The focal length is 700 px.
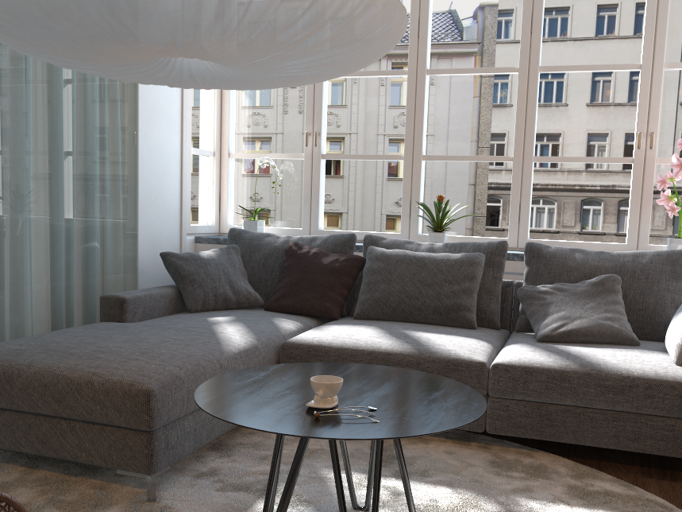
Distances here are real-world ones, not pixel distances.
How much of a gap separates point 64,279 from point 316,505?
6.30ft

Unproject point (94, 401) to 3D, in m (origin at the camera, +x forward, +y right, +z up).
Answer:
(2.36, -0.83, -0.49)

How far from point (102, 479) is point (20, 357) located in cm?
55

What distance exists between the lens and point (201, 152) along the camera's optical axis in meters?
4.76

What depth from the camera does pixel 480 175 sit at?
192 feet

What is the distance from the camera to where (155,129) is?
424 centimetres

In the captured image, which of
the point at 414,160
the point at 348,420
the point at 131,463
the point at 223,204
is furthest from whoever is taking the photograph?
the point at 223,204

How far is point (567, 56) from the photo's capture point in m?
55.9

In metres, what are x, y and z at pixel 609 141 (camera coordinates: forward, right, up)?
(54.54, 20.79, 8.80)

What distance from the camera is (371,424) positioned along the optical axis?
5.71 feet

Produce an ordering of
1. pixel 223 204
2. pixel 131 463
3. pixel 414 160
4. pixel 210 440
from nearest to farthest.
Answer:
1. pixel 131 463
2. pixel 210 440
3. pixel 414 160
4. pixel 223 204

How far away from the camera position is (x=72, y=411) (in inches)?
94.2

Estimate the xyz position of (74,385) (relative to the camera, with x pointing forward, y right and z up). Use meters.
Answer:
(2.39, -0.91, -0.44)

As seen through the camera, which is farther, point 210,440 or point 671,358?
point 671,358

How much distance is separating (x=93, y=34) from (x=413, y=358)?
5.81ft

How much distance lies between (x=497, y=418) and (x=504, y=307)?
3.35 feet

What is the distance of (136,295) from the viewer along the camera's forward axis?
3.54 m

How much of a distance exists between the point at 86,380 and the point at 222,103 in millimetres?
2946

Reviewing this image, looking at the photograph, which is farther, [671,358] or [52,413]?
[671,358]

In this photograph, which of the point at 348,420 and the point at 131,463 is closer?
the point at 348,420

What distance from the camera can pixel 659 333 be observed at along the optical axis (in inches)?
134

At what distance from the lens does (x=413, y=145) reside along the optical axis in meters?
4.53

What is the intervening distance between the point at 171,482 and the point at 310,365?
0.67m
